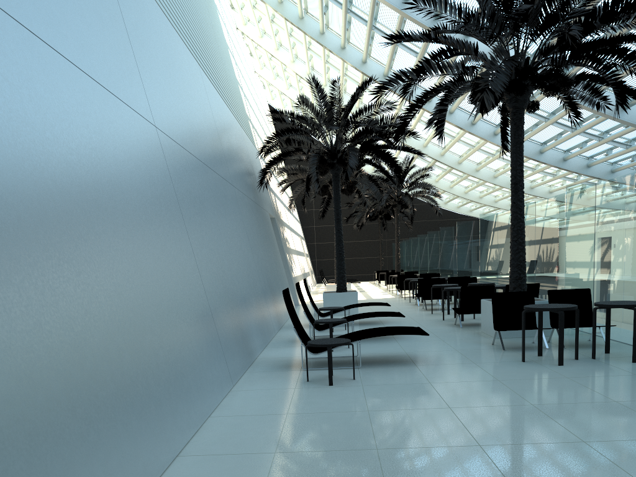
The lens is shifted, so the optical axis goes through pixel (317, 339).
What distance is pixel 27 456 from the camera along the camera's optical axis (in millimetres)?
2560

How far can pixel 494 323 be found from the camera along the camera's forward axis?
9031 millimetres

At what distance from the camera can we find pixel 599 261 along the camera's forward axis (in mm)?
9378

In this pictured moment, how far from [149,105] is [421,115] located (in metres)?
18.6

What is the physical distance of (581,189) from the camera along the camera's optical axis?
9407 millimetres

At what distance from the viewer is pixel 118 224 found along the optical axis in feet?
14.7

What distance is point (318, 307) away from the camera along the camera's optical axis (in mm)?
18811

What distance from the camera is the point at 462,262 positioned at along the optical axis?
59.1 ft

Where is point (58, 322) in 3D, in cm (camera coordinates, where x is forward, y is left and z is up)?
(315, 151, 10)

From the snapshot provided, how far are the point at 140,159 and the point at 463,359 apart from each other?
5.12 metres

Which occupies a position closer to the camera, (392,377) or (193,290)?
(193,290)

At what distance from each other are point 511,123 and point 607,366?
16.8 feet

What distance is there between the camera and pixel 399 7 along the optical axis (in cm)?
1471

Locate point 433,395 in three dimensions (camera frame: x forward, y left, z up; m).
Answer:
(5.98, -1.28, -0.62)

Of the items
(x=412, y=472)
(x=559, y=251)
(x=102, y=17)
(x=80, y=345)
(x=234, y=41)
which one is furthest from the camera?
(x=234, y=41)

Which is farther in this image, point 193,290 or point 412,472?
point 193,290

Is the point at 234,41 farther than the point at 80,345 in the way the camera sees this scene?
Yes

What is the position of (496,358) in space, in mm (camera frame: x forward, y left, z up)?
(7971, -2629, -277)

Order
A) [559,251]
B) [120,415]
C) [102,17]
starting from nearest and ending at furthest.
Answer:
1. [120,415]
2. [102,17]
3. [559,251]

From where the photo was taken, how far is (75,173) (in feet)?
12.8

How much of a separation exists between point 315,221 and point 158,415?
3690 cm

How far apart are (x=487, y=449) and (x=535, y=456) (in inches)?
13.9

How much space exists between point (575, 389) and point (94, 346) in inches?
195
